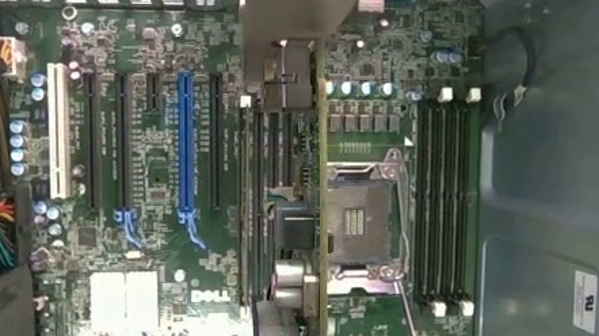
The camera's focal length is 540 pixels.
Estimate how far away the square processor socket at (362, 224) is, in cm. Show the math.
Actual span ≈ 5.8 cm
Edge pixels: (362, 180), (362, 263)
Span in the image = 263 - 180 = 83 px
Depth = focal length * actual span / span in the image = 540 * 5.8 / 83 = 37.7 cm
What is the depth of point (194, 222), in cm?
35.9
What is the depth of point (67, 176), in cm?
34.6
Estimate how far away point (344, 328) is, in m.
0.376
